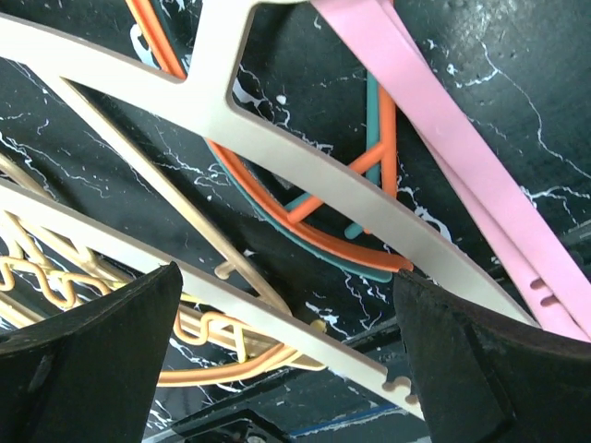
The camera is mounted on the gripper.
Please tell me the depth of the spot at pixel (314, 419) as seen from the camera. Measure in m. 0.335
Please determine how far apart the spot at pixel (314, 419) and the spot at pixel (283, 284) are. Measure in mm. 175
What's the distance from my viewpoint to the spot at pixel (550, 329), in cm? 18.9
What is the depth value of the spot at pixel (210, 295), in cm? 17.7
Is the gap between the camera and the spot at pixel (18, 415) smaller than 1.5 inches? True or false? false
